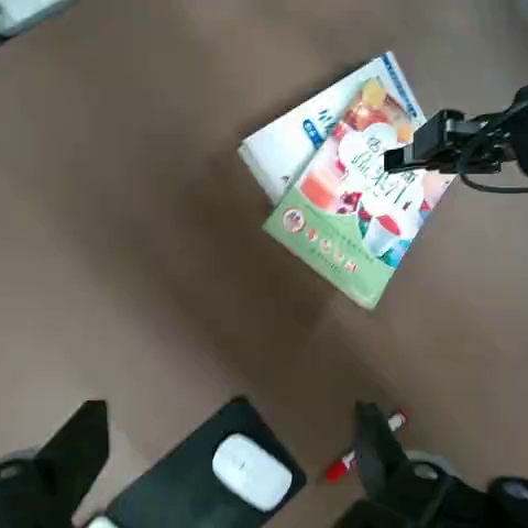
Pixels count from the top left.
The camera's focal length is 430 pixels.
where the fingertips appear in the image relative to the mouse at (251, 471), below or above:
above
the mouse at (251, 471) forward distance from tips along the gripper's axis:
33.9 centimetres
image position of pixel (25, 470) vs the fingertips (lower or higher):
lower
